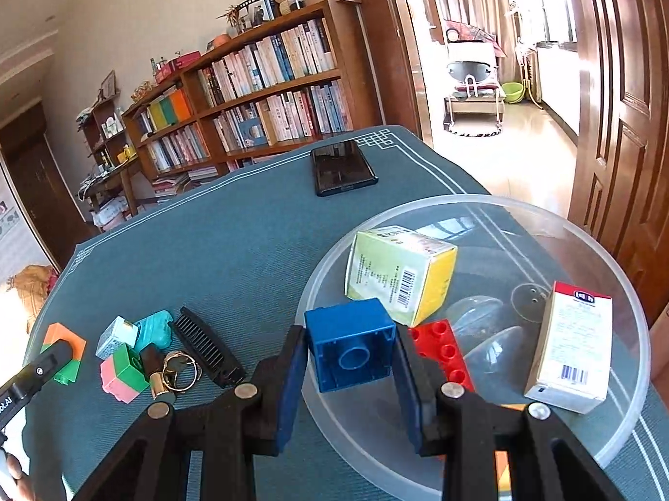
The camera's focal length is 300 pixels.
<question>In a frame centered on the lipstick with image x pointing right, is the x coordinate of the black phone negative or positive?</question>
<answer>Positive</answer>
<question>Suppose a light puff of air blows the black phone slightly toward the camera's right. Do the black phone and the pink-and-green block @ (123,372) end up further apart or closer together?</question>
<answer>Further apart</answer>
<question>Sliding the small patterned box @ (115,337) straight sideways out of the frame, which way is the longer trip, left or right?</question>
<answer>Right</answer>
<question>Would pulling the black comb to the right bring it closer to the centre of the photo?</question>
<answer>Yes</answer>
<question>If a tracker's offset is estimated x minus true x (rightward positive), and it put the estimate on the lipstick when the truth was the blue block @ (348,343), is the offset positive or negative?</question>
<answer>Negative</answer>
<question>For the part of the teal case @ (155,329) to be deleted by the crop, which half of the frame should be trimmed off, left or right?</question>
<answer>Left</answer>
